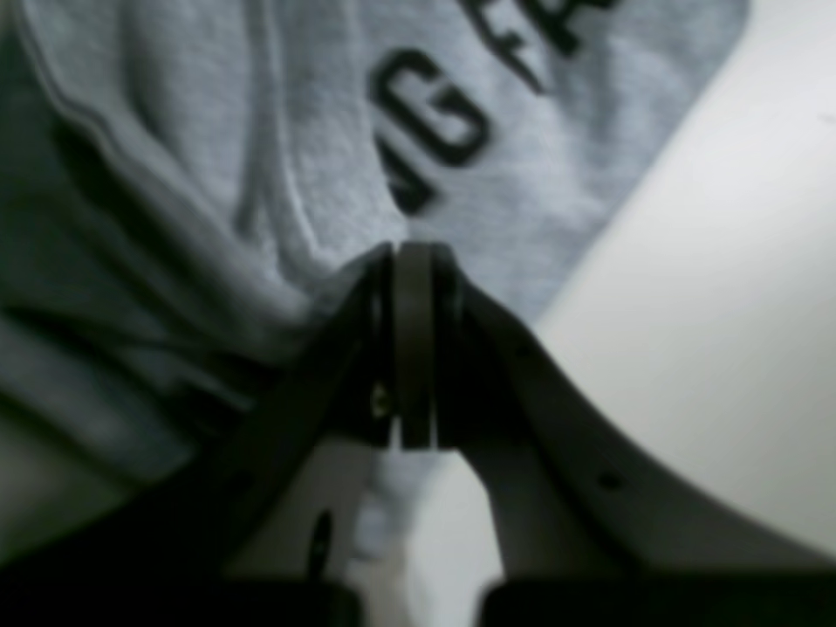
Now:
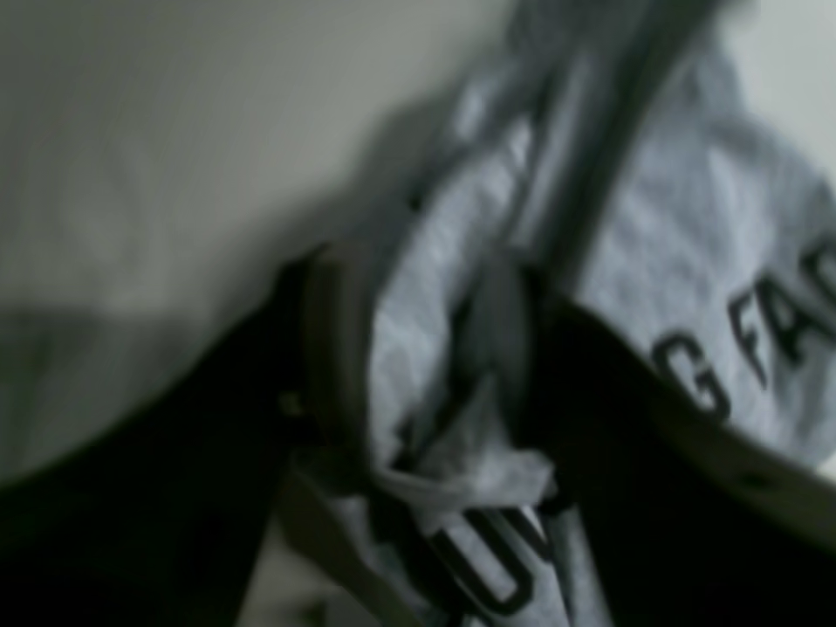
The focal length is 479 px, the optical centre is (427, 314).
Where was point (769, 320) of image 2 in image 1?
[530, 10]
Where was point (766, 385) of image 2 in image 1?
[542, 90]
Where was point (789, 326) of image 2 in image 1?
[558, 9]
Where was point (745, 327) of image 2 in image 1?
[498, 27]
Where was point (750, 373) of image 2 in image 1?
[514, 80]
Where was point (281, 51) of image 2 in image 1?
out of view
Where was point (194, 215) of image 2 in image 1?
out of view
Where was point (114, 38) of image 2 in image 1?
out of view
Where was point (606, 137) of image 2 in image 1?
out of view
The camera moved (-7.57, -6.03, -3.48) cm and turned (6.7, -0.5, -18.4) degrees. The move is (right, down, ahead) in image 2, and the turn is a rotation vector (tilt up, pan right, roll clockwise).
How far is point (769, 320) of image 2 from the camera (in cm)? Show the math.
Same point in image 1: (530, 10)
Lens distortion: small
Without the rotation = (530, 10) rotated by (-6.7, 0.5, 18.4) degrees = (605, 127)
Shift in y = 127 - 320 = -193 px
Pixels from centre = 127 - 314 = -187 px
Depth = (focal length * move down - pixels from centre * move ahead) / shift = (479 * (-6.03) - (-187) * (-3.48)) / (-193) = (-2888.37 - 650.76) / (-193) = -3539.13 / (-193) = 18.3 cm
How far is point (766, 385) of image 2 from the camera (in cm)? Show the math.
Same point in image 1: (542, 90)
Lens distortion: small
Without the rotation = (542, 90) rotated by (-6.7, 0.5, 18.4) degrees = (595, 199)
Shift in y = 199 - 385 = -186 px
Pixels from centre = 199 - 314 = -115 px
Depth = (focal length * move down - pixels from centre * move ahead) / shift = (479 * (-6.03) - (-115) * (-3.48)) / (-186) = (-2888.37 - 400.2) / (-186) = -3288.57 / (-186) = 17.7 cm
